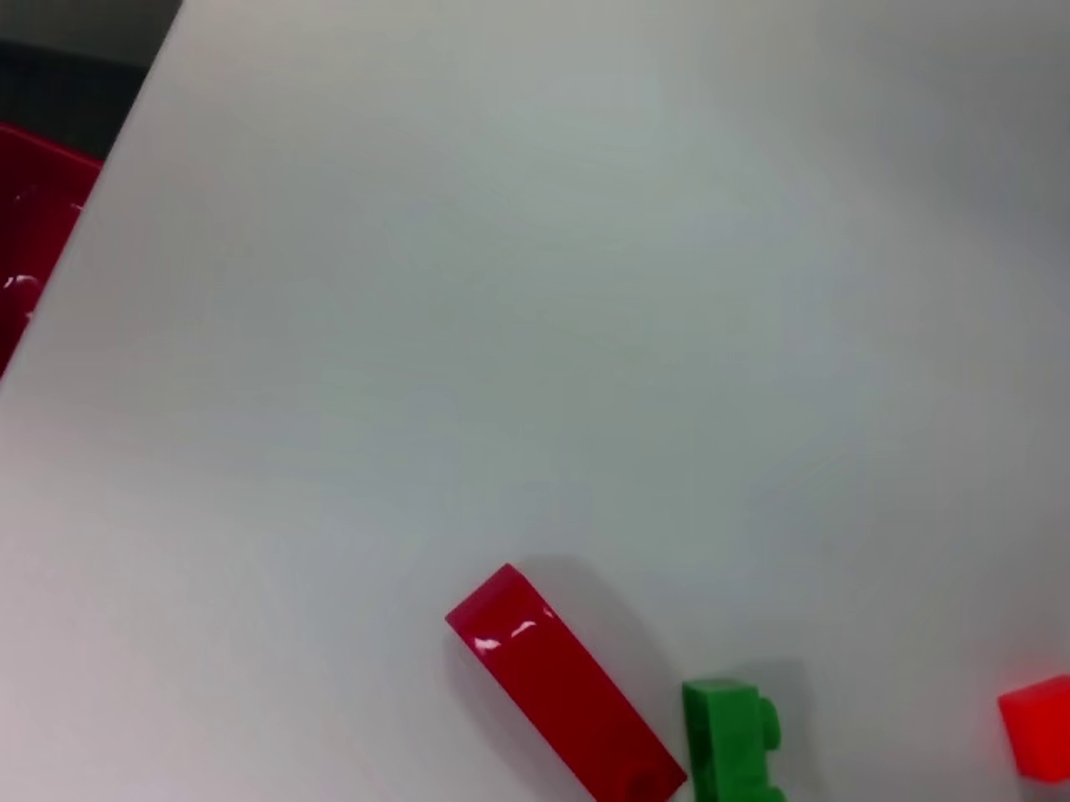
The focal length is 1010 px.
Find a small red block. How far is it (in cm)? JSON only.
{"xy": [1037, 727], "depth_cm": 18.8}
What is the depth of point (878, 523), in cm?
19.6
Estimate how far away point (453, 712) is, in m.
0.181
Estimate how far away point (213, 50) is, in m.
0.194
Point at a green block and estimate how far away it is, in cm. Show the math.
Position in the image: (731, 739)
Edge pixels: (687, 745), (779, 737)
Apparent span = √((779 - 687)² + (745 - 737)²) = 92 px
True span ≈ 1.6 cm
Depth = focal length · true span / apparent span = 1010 · 1.6 / 92 = 17.6 cm
